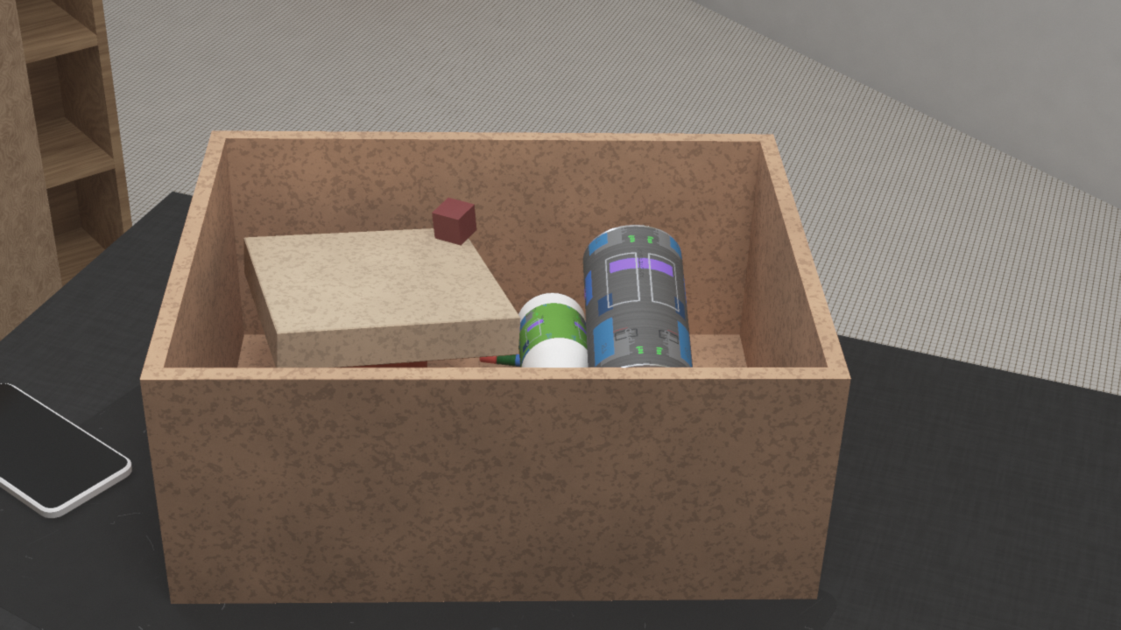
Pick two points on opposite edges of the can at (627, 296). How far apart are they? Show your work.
Actual size ≈ 6.4 cm
Edges: (585, 299), (685, 294)
Size in pixels = sqrt((685 - 585)^2 + (299 - 294)^2) = 100 px
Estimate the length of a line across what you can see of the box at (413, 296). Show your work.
Actual size ≈ 16.1 cm
Edges: (255, 304), (503, 292)
Size in pixels = sqrt((503 - 255)^2 + (304 - 292)^2) = 248 px
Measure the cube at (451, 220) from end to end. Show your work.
Actual size ≈ 3.1 cm
Edges: (433, 215), (475, 227)
Size in pixels = sqrt((475 - 433)^2 + (227 - 215)^2) = 44 px
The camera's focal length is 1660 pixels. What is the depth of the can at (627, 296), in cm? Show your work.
Depth = focal length * actual size / size in pixels = 1660 * 6.4 / 100 = 106.2 cm
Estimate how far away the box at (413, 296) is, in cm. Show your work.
Depth = focal length * actual size / size in pixels = 1660 * 16.1 / 248 = 107.8 cm
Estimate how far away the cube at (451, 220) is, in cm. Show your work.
Depth = focal length * actual size / size in pixels = 1660 * 3.1 / 44 = 117.0 cm
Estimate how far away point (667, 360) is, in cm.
102.0
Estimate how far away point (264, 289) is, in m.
1.071
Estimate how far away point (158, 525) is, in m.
1.080
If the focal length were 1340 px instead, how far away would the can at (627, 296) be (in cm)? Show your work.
Depth = focal length * actual size / size in pixels = 1340 * 6.4 / 100 = 85.8 cm
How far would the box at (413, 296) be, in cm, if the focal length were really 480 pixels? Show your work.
Depth = focal length * actual size / size in pixels = 480 * 16.1 / 248 = 31.2 cm
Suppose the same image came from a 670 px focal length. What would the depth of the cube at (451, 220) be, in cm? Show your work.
Depth = focal length * actual size / size in pixels = 670 * 3.1 / 44 = 47.2 cm
